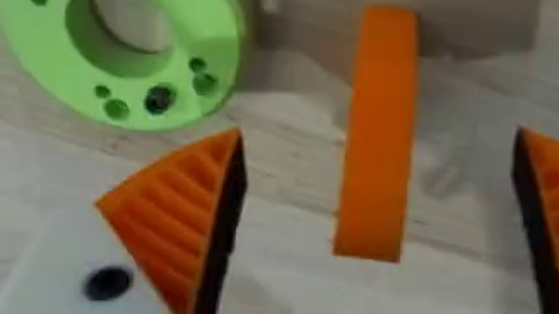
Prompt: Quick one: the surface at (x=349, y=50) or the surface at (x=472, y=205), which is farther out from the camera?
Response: surface at (x=472, y=205)

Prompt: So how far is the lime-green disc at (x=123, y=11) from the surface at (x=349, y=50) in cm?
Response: 8.6

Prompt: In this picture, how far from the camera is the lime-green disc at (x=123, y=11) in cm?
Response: 24.1

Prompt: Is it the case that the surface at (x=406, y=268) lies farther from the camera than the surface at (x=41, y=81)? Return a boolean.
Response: true

